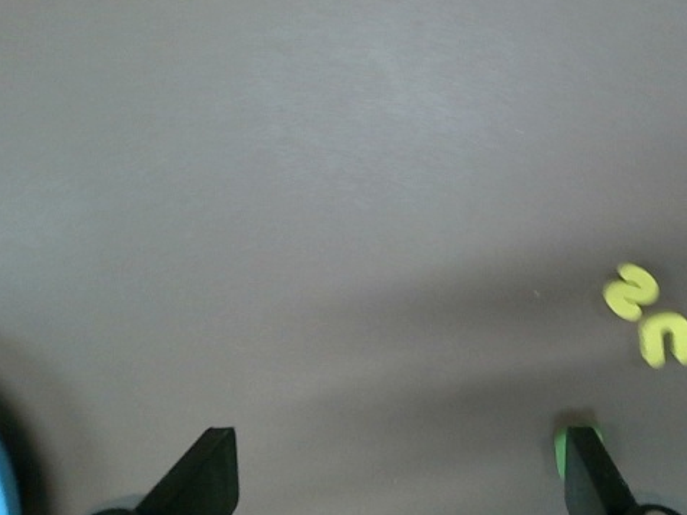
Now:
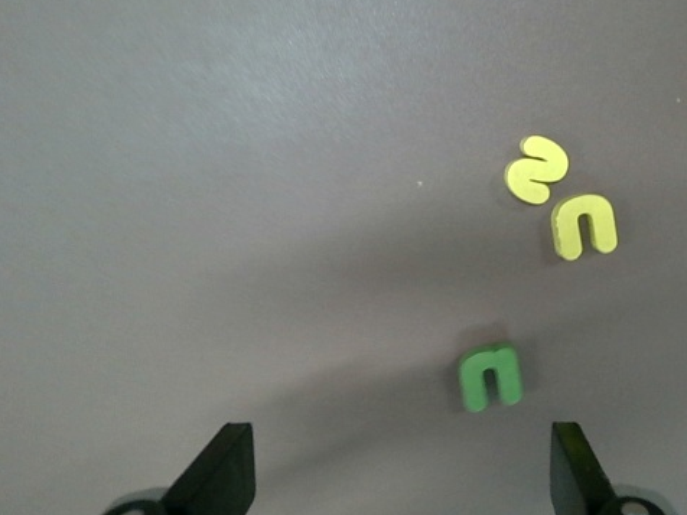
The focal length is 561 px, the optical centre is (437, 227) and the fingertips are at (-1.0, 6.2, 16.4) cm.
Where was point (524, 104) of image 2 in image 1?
[625, 238]
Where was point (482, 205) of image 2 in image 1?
[584, 314]
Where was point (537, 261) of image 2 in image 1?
[626, 364]
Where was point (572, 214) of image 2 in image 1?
[657, 330]
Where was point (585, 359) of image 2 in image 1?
[660, 448]
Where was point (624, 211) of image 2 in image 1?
out of view
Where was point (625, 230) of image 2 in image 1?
out of view
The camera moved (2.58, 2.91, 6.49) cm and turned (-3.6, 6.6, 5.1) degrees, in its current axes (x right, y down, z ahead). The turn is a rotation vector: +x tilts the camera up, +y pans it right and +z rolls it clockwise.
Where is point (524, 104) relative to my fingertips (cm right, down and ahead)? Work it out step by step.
Match in image 1: (625, 238)
Lens distortion: small
Without the rotation = (625, 238) rotated by (3.6, -6.6, -5.1) degrees = (554, 189)
Disparity in y = 189 - 104 = 85 px
Pixels from centre = 189 - 227 = -38 px
Depth = (focal length * move down - pixels from centre * move ahead) / disparity = (561 * 2.91 - (-38) * 6.49) / 85 = (1632.51 - (-246.62)) / 85 = 1879.13 / 85 = 22.1 cm
Right of the camera = (x - centre x) * depth / focal length = (524 - 437) * 22.1 / 561 = 3.4 cm
Down from the camera = (y - centre y) * depth / focal length = (104 - 227) * 22.1 / 561 = -4.8 cm
From the fingertips = (right, down, depth) - fingertips = (3.4, -4.8, 22.1) - (-1.0, 6.2, 16.4) = (4.4, -11.0, 5.7) cm
Between the fingers? no
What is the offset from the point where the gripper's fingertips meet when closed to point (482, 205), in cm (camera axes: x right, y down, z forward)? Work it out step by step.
Match in image 1: (584, 314)
Lens distortion: small
Without the rotation = (584, 314) rotated by (3.6, -6.6, -5.1) degrees = (521, 266)
Disparity in y = 266 - 205 = 61 px
Pixels from centre = 266 - 227 = 39 px
Depth = (focal length * move down - pixels from centre * move ahead) / disparity = (561 * 2.91 - 39 * 6.49) / 61 = (1632.51 - 253.11) / 61 = 1379.4 / 61 = 22.6 cm
Right of the camera = (x - centre x) * depth / focal length = (482 - 437) * 22.6 / 561 = 1.8 cm
Down from the camera = (y - centre y) * depth / focal length = (205 - 227) * 22.6 / 561 = -0.9 cm
From the fingertips = (right, down, depth) - fingertips = (1.8, -0.9, 22.6) - (-1.0, 6.2, 16.4) = (2.8, -7.1, 6.2) cm
Between the fingers? no
